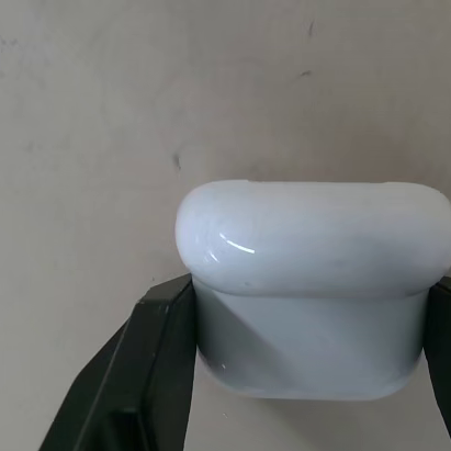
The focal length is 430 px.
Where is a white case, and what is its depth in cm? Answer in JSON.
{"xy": [317, 284], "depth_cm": 7.8}
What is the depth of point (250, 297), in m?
0.082
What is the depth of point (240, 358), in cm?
8.9
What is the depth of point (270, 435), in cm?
10.5
